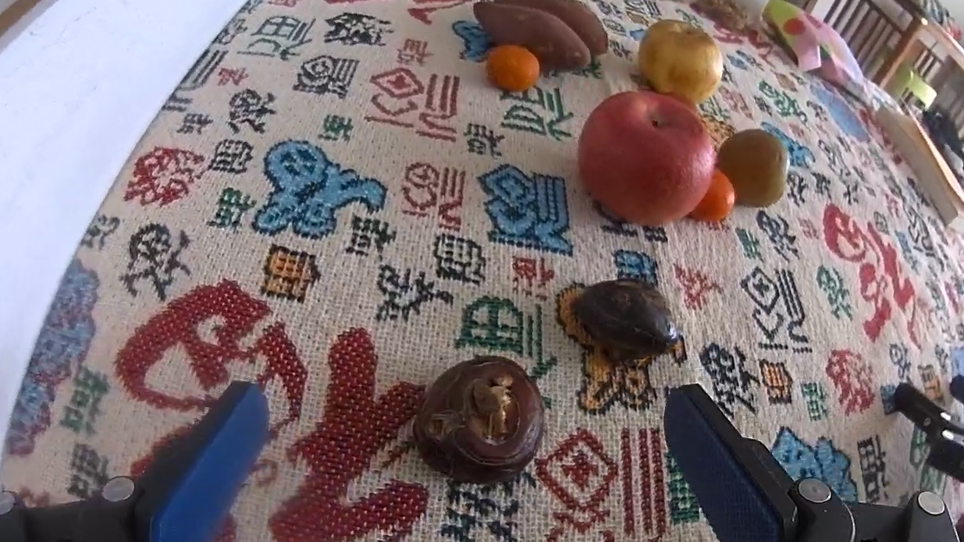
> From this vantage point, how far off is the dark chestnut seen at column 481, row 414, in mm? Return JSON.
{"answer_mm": 141}
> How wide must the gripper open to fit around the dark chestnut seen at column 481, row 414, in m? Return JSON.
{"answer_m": 0.041}
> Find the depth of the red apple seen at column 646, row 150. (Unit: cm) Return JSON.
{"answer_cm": 19.4}
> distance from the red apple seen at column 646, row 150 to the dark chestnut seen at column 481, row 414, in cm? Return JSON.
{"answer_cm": 13.0}
